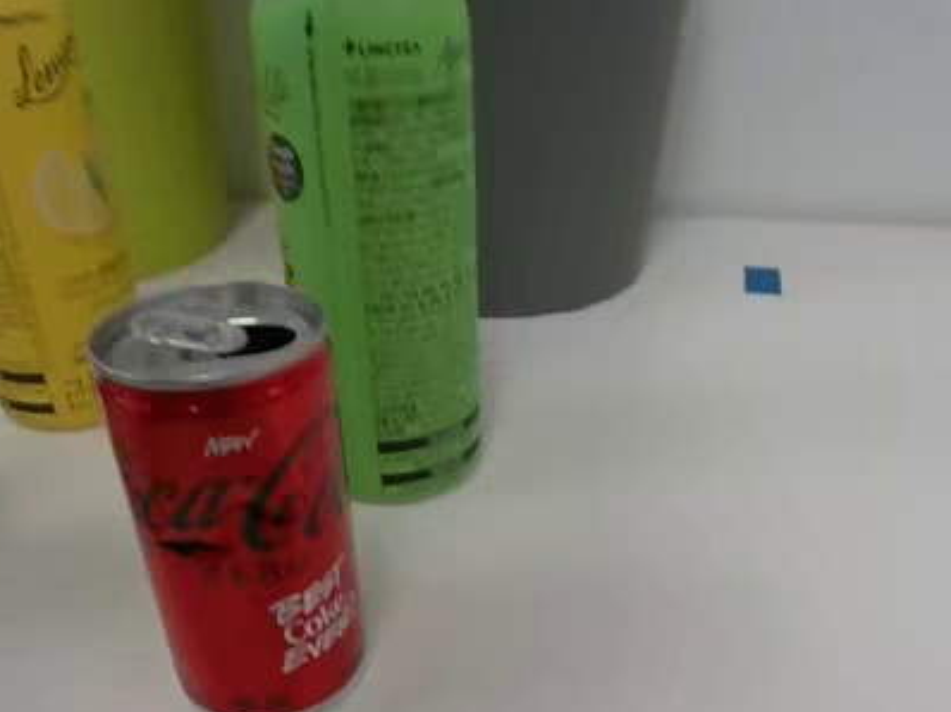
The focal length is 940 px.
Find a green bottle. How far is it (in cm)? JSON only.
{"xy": [378, 235], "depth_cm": 27.6}
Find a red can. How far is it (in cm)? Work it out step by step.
Pixel: (235, 507)
Endpoints: (138, 527), (343, 472)
Span in pixels = √((343 - 138)² + (527 - 472)²) = 212 px
Physical span ≈ 4.9 cm
Depth = focal length · physical span / span in pixels = 940 · 4.9 / 212 = 21.7 cm
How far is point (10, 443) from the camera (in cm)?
37.2
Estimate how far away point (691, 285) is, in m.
0.500
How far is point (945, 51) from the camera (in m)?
0.532
